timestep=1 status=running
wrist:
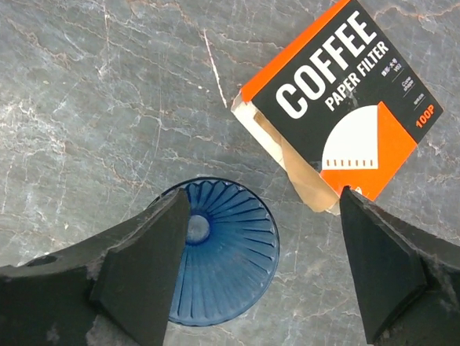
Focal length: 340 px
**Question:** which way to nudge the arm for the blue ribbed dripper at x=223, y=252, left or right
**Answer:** left

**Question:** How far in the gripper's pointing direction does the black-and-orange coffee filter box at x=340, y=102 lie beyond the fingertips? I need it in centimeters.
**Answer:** approx. 12.3 centimetres

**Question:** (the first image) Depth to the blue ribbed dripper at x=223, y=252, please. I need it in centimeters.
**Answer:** approx. 26.9 centimetres

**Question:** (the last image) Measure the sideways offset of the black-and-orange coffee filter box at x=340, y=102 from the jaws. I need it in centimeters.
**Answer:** right by 5.9 centimetres

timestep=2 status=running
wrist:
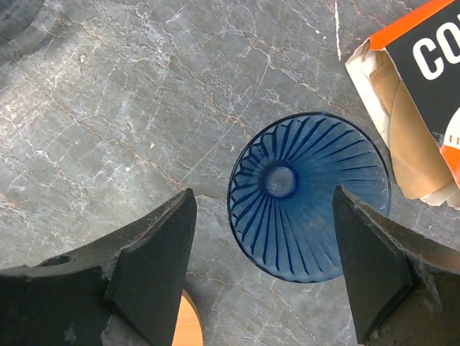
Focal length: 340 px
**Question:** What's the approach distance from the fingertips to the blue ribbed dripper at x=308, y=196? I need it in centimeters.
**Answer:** approx. 5.5 centimetres

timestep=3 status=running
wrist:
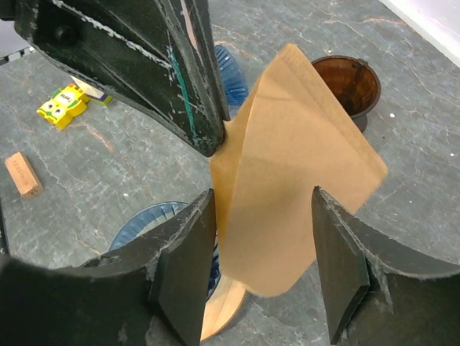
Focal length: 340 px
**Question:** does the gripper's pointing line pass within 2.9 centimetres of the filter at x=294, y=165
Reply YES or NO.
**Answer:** YES

